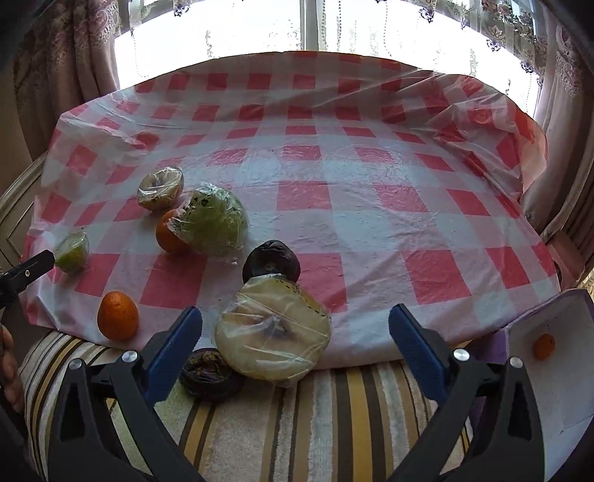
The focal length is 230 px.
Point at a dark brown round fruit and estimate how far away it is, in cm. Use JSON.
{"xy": [273, 256], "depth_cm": 15.9}
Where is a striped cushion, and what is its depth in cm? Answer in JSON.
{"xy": [345, 424], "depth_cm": 9.4}
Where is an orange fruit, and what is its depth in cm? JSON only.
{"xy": [118, 312], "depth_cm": 12.2}
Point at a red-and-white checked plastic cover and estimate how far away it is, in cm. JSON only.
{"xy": [390, 173], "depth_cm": 28.5}
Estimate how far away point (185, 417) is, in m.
0.089
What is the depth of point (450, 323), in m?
0.139
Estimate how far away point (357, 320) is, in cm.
14.9
